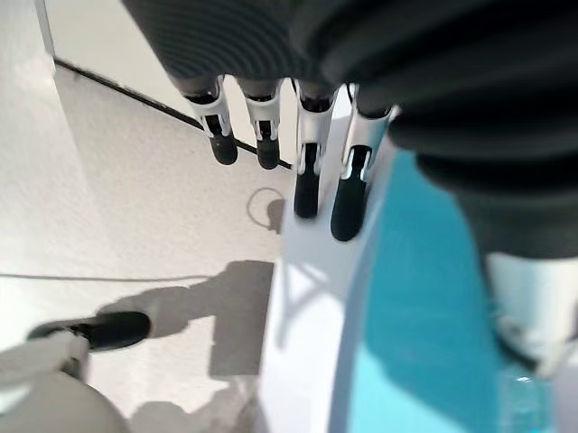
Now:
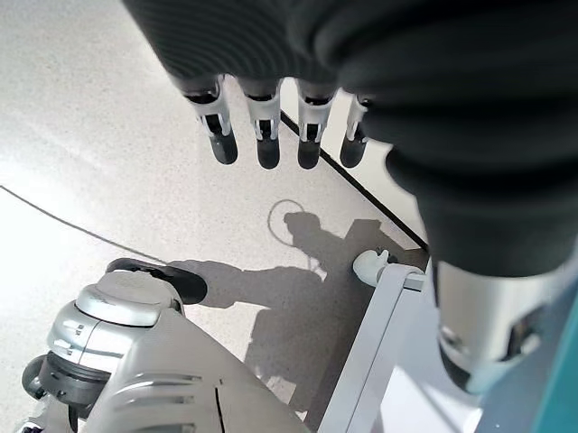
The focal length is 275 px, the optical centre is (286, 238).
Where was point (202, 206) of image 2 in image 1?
[115, 236]
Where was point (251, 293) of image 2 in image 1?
[203, 307]
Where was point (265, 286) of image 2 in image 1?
[216, 294]
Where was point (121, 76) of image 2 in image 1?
out of view
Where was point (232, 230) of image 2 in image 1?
[159, 250]
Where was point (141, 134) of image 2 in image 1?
[10, 181]
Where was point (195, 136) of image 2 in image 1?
[78, 164]
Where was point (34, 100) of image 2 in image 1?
out of view
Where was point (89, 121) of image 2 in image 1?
out of view
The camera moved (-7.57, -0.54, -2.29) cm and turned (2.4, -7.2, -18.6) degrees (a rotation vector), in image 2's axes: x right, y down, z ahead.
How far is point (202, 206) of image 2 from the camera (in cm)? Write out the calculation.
Same point in image 1: (115, 236)
Lens distortion: small
With the camera's turn undone = (115, 236) rotated by (-2.4, 7.2, 18.6) degrees = (167, 202)
Disparity in x = 167 - 202 = -35 px
Pixels from centre = 167 - 286 = -119 px
Depth = (focal length * move right - pixels from centre * move ahead) / disparity = (275 * (-7.57) - (-119) * (-2.29)) / (-35) = (-2081.75 - 272.51) / (-35) = -2354.26 / (-35) = 67.3 cm
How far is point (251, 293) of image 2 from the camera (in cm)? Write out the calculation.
Same point in image 1: (203, 307)
Lens distortion: small
With the camera's turn undone = (203, 307) rotated by (-2.4, 7.2, 18.6) degrees = (220, 293)
Disparity in x = 220 - 251 = -31 px
Pixels from centre = 220 - 286 = -66 px
Depth = (focal length * move right - pixels from centre * move ahead) / disparity = (275 * (-7.57) - (-66) * (-2.29)) / (-31) = (-2081.75 - 151.14) / (-31) = -2232.89 / (-31) = 72.0 cm
